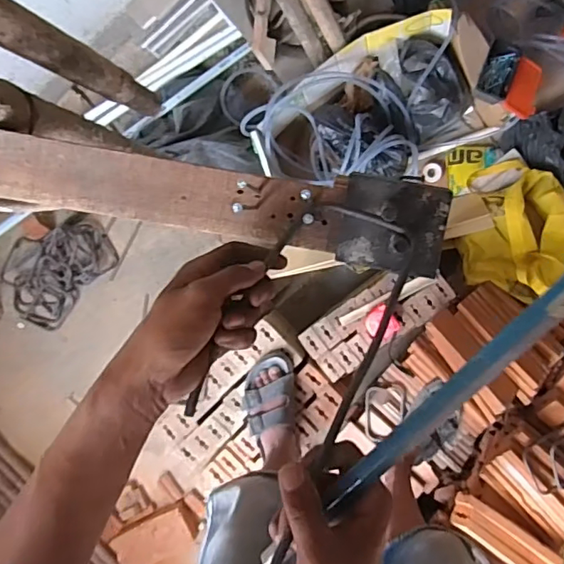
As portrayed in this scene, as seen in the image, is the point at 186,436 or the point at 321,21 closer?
the point at 321,21

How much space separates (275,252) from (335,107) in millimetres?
829

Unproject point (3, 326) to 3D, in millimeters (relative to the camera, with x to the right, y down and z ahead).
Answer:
(-714, 100, 1560)

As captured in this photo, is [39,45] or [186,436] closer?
[39,45]

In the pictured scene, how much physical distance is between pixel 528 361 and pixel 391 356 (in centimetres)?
30.1

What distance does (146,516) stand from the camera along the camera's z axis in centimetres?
152.0

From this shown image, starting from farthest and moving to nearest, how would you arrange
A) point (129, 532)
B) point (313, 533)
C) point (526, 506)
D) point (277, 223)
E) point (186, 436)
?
point (129, 532), point (186, 436), point (526, 506), point (277, 223), point (313, 533)

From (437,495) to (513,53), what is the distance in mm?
1055

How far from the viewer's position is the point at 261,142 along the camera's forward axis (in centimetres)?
115.4

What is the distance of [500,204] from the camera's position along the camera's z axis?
1199 mm

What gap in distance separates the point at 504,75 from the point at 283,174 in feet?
1.900

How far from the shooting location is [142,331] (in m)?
0.374

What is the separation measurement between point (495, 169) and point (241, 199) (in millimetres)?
991

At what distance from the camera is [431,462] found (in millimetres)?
1202

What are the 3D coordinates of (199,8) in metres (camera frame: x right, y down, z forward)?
(-0.207, -0.709, 1.315)

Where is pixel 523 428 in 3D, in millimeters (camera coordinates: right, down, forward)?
(510, 304, 1052)

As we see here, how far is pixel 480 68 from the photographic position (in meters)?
1.123

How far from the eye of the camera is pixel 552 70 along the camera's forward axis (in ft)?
3.938

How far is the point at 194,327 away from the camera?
37.3cm

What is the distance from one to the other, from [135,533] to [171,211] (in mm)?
1283

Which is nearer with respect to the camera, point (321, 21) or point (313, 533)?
point (313, 533)

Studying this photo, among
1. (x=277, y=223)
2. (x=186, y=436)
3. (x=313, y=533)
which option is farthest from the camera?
(x=186, y=436)

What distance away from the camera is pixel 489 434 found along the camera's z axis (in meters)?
1.204
